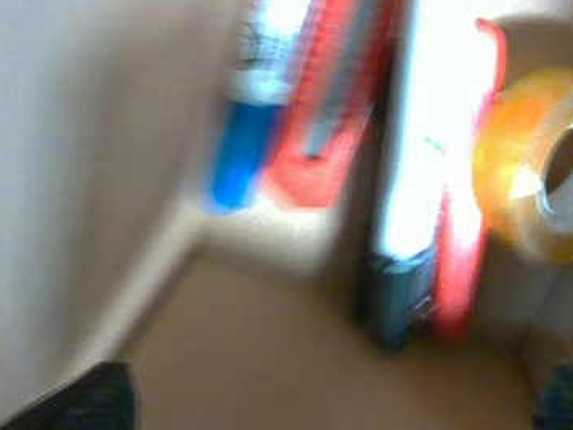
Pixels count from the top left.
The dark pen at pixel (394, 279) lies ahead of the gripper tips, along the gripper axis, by 6.2cm.
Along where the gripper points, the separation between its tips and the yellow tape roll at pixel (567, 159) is 8.6cm.
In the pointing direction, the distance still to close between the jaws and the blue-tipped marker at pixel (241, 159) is 7.8cm.
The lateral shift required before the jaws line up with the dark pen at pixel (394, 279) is 2.0cm to the right.
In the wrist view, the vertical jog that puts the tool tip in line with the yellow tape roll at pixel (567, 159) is 1.3cm up.
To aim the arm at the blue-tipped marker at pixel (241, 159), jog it 2.6cm to the left and 1.5cm up.
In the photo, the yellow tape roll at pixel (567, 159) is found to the right of the gripper.
